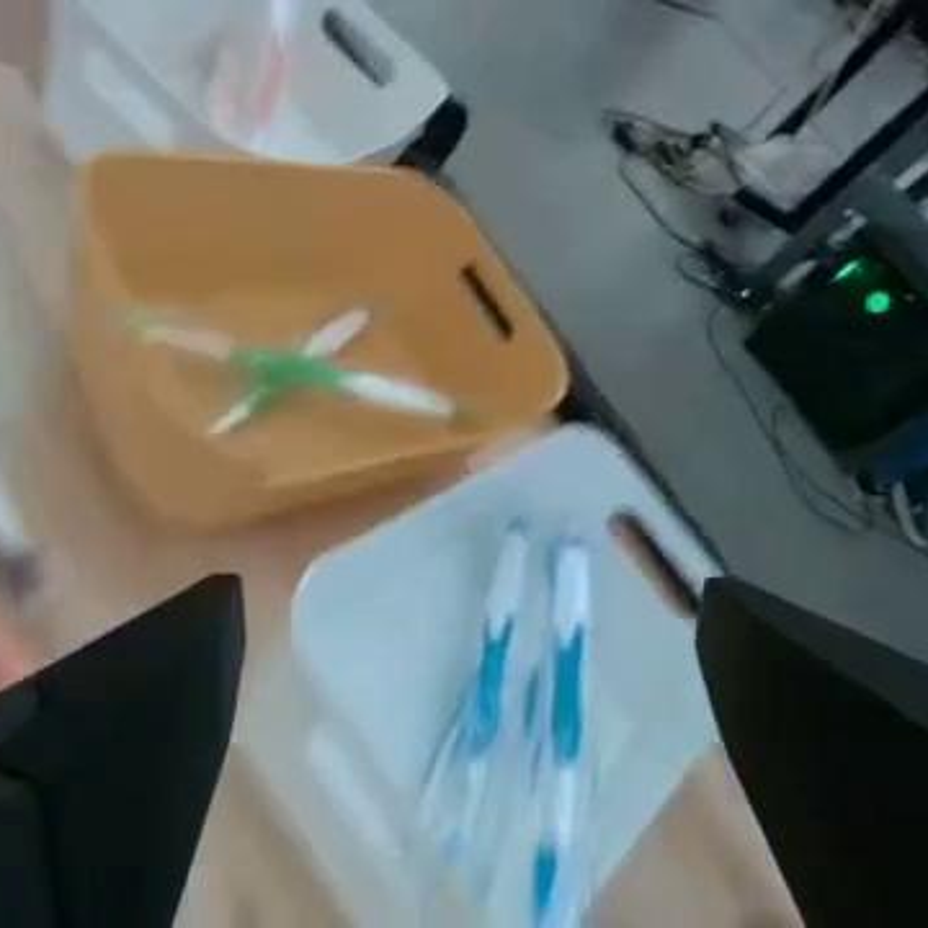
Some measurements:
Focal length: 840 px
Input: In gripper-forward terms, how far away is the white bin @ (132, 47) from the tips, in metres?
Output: 0.309m
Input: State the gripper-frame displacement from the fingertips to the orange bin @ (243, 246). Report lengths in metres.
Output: Left: 0.083m, then up: 0.015m, then forward: 0.312m
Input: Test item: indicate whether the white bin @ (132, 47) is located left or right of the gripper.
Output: Left
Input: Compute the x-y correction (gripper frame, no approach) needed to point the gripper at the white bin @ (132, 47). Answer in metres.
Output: Left: 0.126m, then up: 0.100m
